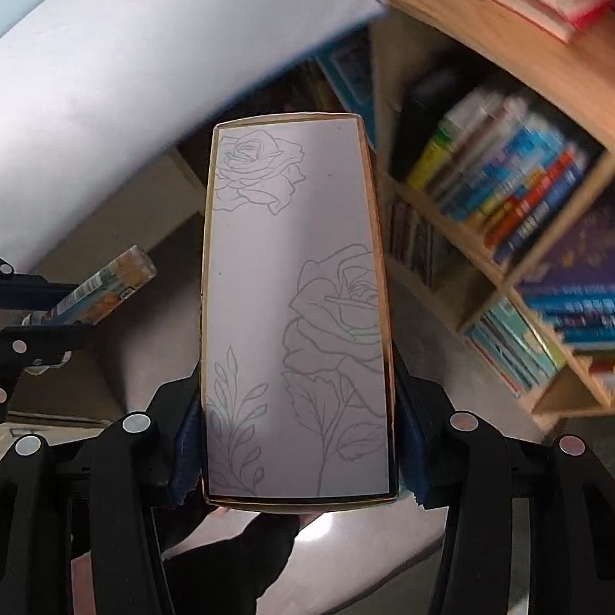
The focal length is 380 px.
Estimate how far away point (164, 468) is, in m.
0.06
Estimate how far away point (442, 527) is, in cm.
67.4
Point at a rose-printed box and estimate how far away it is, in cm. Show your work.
Location: (298, 312)
Edge pixels: (200, 317), (388, 309)
Span in pixels = √((388 - 200)² + (317 - 309)²) = 188 px
Physical span ≈ 4.6 cm
Distance from the camera = focal length · physical span / span in pixels = 380 · 4.6 / 188 = 9.3 cm
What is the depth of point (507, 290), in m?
0.53
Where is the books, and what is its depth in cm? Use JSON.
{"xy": [531, 188], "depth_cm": 38.0}
